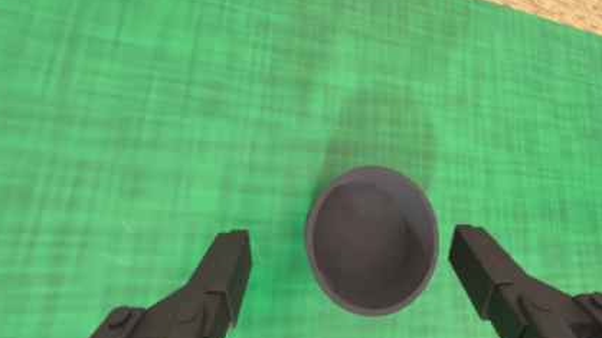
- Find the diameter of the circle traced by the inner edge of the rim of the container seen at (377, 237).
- About 2.3 inches
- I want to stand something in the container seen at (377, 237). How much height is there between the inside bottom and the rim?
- About 0.8 inches
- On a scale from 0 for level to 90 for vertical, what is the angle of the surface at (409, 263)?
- About 80°
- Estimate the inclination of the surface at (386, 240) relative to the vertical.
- About 90°
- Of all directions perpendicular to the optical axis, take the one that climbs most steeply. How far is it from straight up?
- About 77°
